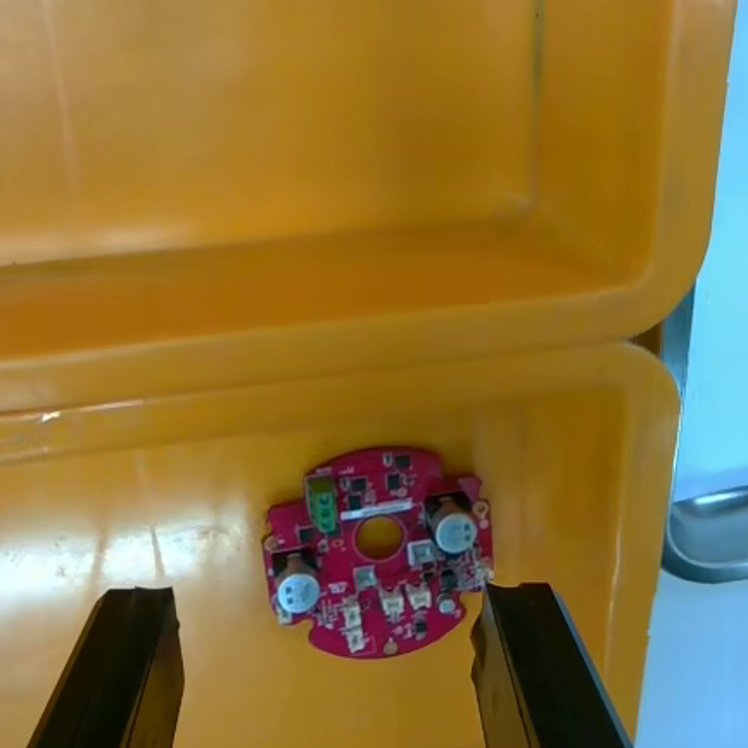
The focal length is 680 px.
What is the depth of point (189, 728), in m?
0.29
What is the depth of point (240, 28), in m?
0.21
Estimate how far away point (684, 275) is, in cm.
18.1
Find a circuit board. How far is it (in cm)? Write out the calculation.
Pixel: (379, 553)
Opposite edges: (264, 567), (491, 539)
Size in the image = sqrt((491 - 264)**2 + (567 - 539)**2) = 229 px
Actual size ~ 9.1 cm
Distance = focal length * actual size / size in the image = 680 * 9.1 / 229 = 27.0 cm
